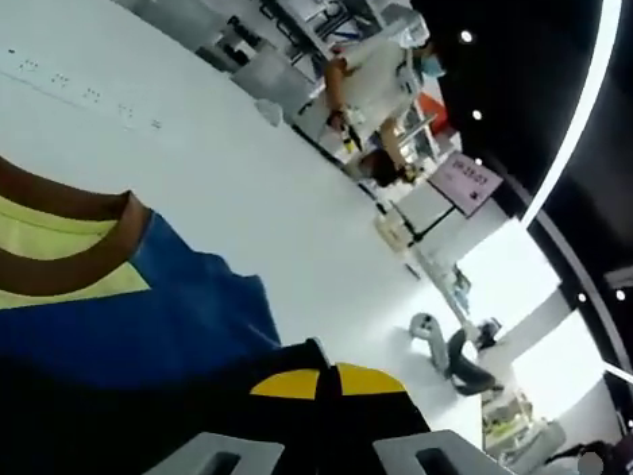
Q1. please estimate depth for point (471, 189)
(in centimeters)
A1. Around 168.1 cm.

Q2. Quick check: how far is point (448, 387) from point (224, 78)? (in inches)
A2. Around 39.4 in.

